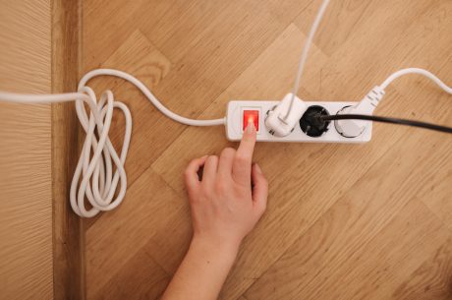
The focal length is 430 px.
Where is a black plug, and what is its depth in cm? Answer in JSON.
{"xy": [314, 121], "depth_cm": 55.3}
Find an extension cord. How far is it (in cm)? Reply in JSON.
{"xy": [296, 134], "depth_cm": 56.9}
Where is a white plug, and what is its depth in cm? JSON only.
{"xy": [359, 109], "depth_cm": 52.2}
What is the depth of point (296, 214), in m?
0.62
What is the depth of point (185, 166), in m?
0.62
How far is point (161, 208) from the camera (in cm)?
62.2
